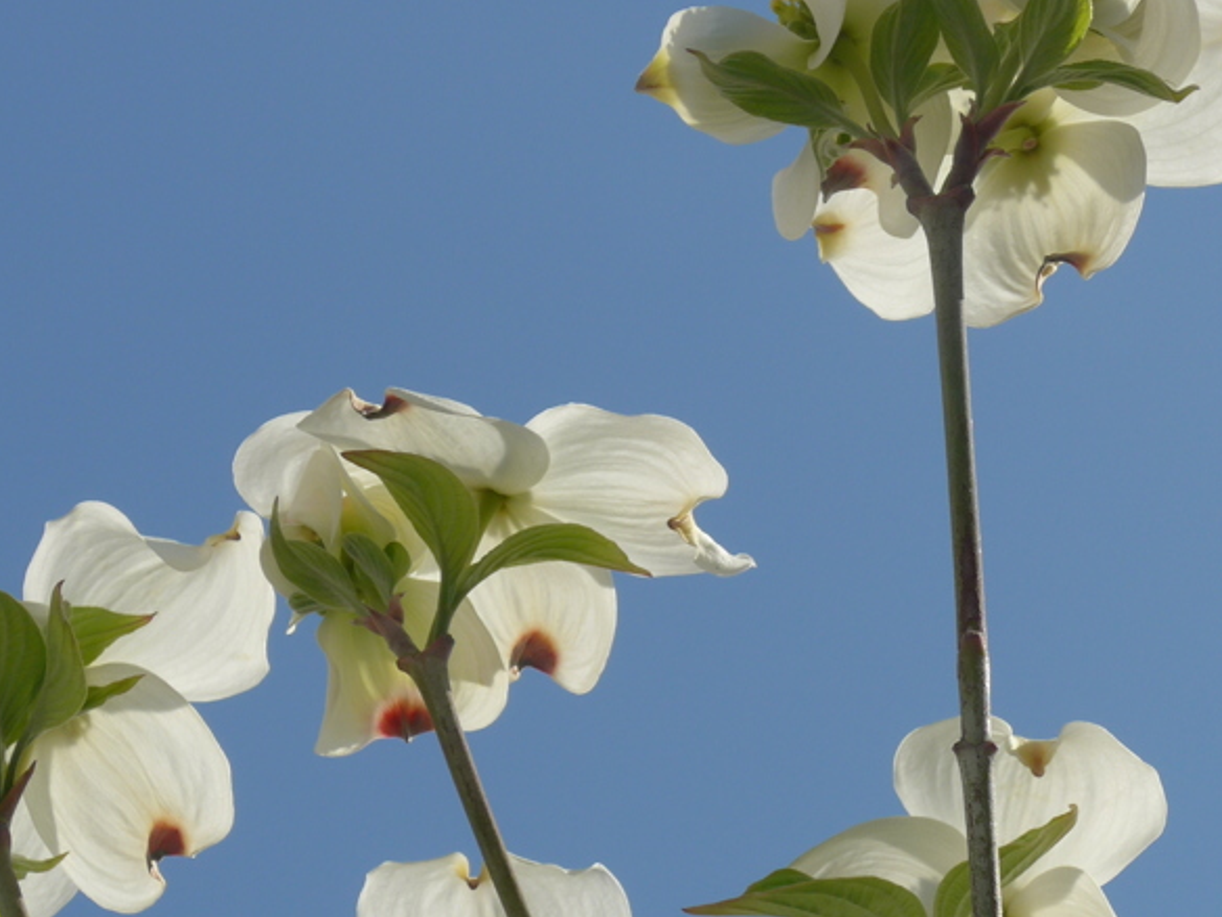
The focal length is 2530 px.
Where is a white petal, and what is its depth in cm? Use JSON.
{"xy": [1043, 790], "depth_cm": 37.0}
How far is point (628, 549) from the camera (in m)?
0.37
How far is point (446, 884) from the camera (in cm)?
37.6
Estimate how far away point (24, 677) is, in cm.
34.2
